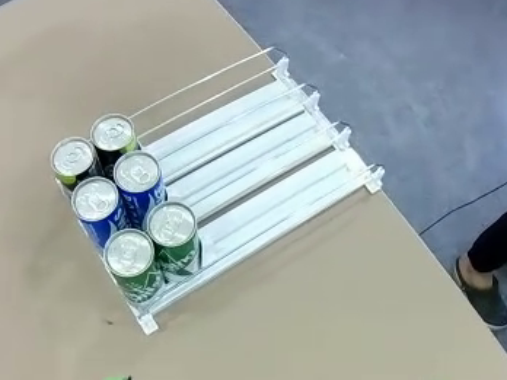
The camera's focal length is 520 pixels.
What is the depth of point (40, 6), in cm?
80.6
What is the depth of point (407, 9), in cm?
206.9
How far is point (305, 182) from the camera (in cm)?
71.5
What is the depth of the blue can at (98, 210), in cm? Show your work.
Real span ≈ 5.0 cm
Endpoints: (80, 222), (120, 198)
Span in the image = sqrt((120 - 80)^2 + (222 - 198)^2) = 47 px
Distance from the camera = focal length * real span / span in the image = 520 * 5.0 / 47 = 55.3 cm
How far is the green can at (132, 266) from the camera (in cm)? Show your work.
Real span ≈ 4.8 cm
Endpoints: (113, 276), (155, 255)
Span in the image = sqrt((155 - 113)^2 + (276 - 255)^2) = 47 px
Distance from the camera = focal length * real span / span in the image = 520 * 4.8 / 47 = 53.1 cm
